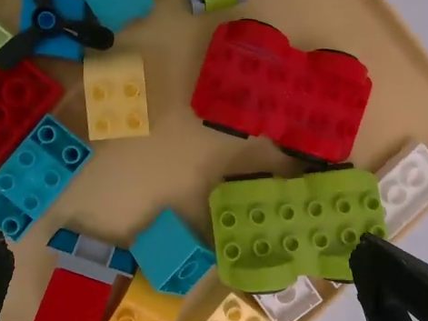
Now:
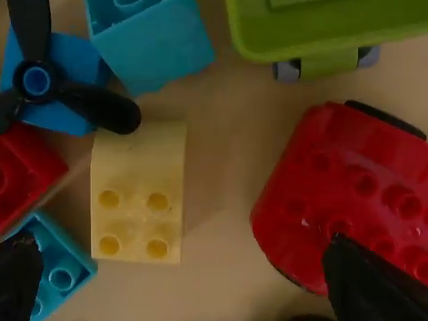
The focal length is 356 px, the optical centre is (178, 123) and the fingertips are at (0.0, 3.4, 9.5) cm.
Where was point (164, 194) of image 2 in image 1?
[134, 85]
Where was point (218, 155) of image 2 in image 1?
[164, 70]
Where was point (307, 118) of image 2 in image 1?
[215, 32]
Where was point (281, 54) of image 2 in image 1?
out of view
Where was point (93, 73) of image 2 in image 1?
[80, 14]
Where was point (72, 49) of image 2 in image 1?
[66, 1]
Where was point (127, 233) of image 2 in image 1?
[112, 116]
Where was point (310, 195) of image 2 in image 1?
[224, 75]
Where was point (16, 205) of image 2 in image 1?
[36, 111]
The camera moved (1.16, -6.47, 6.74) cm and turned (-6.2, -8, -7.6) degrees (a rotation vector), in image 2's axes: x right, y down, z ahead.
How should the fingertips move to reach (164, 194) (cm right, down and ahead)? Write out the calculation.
Match in image 1: (134, 85)
Lens distortion: small
Without the rotation = (134, 85) rotated by (6.2, 8, 7.6) degrees = (192, 44)
Shift in y = 44 - 194 = -150 px
Pixels from centre = 44 - 123 = -79 px
Depth = (focal length * move down - pixels from centre * move ahead) / shift = (356 * (-6.47) - (-79) * 6.74) / (-150) = (-2303.32 - (-532.46)) / (-150) = -1770.86 / (-150) = 11.8 cm
Right of the camera = (x - centre x) * depth / focal length = (164 - 178) * 11.8 / 356 = -0.5 cm
Down from the camera = (y - centre y) * depth / focal length = (194 - 123) * 11.8 / 356 = 2.4 cm
Offset = (right, down, depth) - fingertips = (-0.5, 2.4, 11.8) - (0.0, 3.4, 9.5) = (-0.5, -1.0, 2.3) cm
Between the fingers? no
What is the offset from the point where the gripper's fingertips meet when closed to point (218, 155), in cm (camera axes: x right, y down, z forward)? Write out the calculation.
Match in image 1: (164, 70)
Lens distortion: small
Without the rotation = (164, 70) rotated by (6.2, 8, 7.6) degrees = (224, 31)
Shift in y = 31 - 155 = -124 px
Pixels from centre = 31 - 123 = -92 px
Depth = (focal length * move down - pixels from centre * move ahead) / shift = (356 * (-6.47) - (-92) * 6.74) / (-124) = (-2303.32 - (-620.08)) / (-124) = -1683.24 / (-124) = 13.6 cm
Right of the camera = (x - centre x) * depth / focal length = (218 - 178) * 13.6 / 356 = 1.5 cm
Down from the camera = (y - centre y) * depth / focal length = (155 - 123) * 13.6 / 356 = 1.2 cm
Offset = (right, down, depth) - fingertips = (1.5, 1.2, 13.6) - (0.0, 3.4, 9.5) = (1.5, -2.2, 4.1) cm
Between the fingers? no
